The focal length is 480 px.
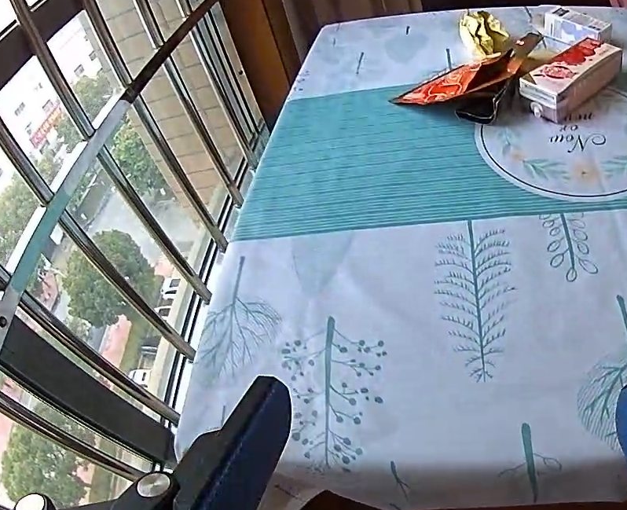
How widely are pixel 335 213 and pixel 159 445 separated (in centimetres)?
51.0

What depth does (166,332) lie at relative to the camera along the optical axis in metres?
0.77

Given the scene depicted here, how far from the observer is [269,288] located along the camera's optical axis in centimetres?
42.5

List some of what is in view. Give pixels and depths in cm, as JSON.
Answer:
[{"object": "pink carton", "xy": [576, 78], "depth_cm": 42.2}, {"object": "red wrapper", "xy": [461, 82], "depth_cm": 46.5}, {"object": "crumpled yellow wrapper", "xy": [484, 28], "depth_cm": 53.5}, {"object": "white box", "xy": [576, 22], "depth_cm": 50.4}]

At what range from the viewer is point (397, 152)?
1.587 ft

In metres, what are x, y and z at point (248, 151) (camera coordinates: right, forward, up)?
(-0.155, 1.084, 0.232)

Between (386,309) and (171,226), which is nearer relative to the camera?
(386,309)

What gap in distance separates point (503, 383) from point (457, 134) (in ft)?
0.90

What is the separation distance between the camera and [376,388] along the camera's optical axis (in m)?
0.33

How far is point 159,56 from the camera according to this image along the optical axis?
0.73m

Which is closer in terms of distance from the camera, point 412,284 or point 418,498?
point 418,498

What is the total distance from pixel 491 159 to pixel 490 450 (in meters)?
0.28

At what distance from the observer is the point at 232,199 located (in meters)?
1.01

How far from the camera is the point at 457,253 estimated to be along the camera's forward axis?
38.3cm

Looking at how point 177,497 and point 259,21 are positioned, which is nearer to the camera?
point 177,497

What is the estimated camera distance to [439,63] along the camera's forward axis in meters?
0.57

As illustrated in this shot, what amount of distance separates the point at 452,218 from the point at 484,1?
1.10 metres

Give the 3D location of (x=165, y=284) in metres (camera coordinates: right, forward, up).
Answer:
(-0.250, 0.778, -0.046)
